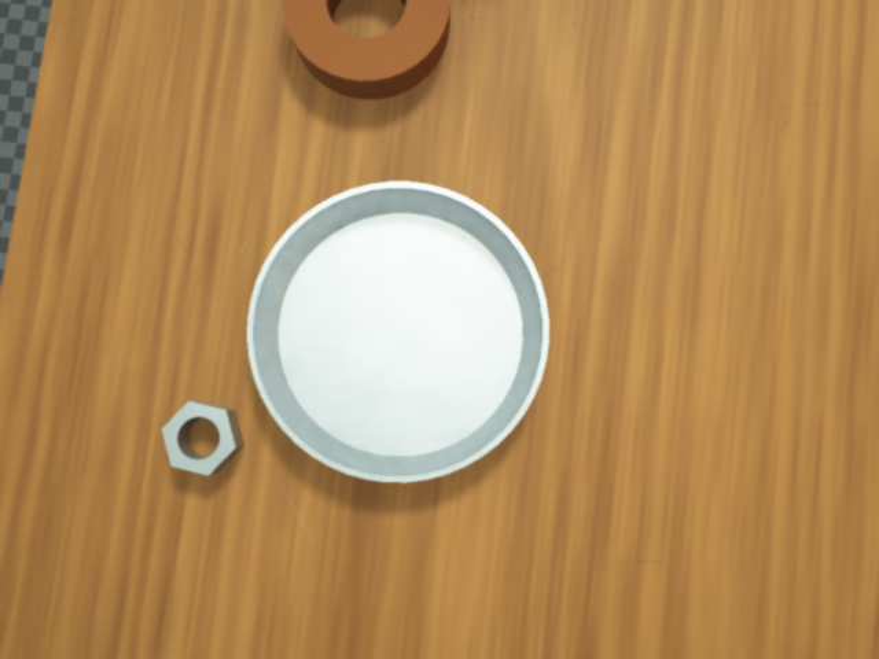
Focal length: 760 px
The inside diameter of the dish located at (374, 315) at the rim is 0.111 metres.
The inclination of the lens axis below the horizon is 85°.
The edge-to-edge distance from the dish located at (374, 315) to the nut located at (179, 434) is 0.016 metres.
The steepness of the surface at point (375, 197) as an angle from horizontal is 71°.
